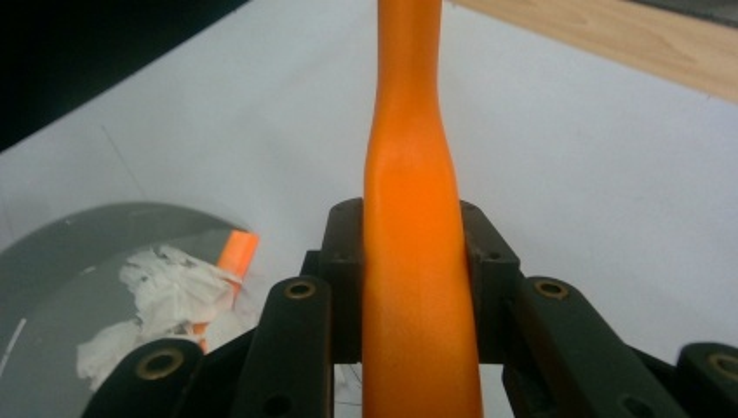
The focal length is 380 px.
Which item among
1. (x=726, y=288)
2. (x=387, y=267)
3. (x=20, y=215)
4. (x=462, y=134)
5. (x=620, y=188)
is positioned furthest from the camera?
(x=20, y=215)

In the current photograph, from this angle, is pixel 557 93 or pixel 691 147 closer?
pixel 691 147

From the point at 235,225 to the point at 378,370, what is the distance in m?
0.19

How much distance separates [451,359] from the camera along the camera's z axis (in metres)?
0.07

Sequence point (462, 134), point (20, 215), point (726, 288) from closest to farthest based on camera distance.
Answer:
point (726, 288) → point (462, 134) → point (20, 215)

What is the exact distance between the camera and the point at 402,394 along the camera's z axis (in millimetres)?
68

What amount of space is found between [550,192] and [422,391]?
0.18 metres

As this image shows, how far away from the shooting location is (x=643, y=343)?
0.16 metres

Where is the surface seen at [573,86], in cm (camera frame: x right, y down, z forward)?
(13.8, -8.3, 25.2)

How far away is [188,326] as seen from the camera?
207 millimetres

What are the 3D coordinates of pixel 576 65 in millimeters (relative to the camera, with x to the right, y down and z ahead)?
(147, -101, 262)

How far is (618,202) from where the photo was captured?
7.90 inches

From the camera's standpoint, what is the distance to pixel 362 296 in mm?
81

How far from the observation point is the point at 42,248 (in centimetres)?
25.2

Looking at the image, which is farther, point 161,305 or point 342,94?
point 342,94

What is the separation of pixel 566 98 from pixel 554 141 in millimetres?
40

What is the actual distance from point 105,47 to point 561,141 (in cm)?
41.8

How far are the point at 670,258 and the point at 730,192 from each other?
0.05 metres

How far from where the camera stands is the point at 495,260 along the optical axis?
7.7 centimetres

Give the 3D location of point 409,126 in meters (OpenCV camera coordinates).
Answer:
(0.012, -0.023, 0.104)

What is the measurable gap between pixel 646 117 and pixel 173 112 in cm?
34.8

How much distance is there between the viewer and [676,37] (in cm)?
28.9

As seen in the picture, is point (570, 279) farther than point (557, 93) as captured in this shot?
No
